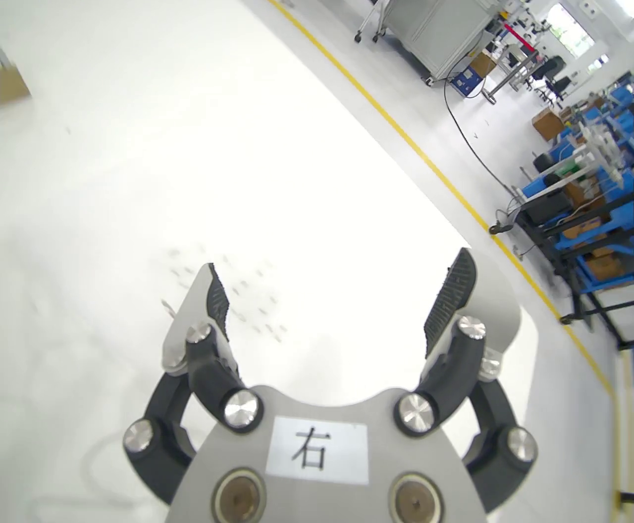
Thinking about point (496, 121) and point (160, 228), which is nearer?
point (160, 228)

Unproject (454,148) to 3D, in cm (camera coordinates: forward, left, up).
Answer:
(213.8, -124.0, 90.5)

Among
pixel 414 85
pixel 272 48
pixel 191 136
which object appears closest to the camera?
pixel 191 136

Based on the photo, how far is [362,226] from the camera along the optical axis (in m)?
0.30

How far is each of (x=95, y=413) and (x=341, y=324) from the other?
20.1 cm

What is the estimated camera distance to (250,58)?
0.34m

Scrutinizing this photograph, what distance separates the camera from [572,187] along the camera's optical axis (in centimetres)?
209.5

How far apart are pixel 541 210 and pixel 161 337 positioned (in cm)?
238.3

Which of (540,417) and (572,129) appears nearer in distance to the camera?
(540,417)

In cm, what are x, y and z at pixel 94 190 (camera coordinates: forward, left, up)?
(19.3, 19.6, 4.9)

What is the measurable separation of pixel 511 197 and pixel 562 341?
134.7cm

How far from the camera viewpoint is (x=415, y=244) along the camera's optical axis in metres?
0.33

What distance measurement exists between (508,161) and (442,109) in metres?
1.03

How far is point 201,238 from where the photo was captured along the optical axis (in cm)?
21.4

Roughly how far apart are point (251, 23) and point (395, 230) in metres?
0.42

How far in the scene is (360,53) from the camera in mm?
2135

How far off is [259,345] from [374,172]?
28.8cm

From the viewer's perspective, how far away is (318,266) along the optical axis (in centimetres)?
25.3

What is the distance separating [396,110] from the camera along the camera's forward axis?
1961mm

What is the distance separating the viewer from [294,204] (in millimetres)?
273

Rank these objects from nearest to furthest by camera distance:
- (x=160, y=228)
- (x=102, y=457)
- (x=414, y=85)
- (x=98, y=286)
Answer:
(x=102, y=457) → (x=98, y=286) → (x=160, y=228) → (x=414, y=85)

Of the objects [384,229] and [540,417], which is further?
[540,417]

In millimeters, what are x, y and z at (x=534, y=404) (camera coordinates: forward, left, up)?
(1277, -1268, -932)
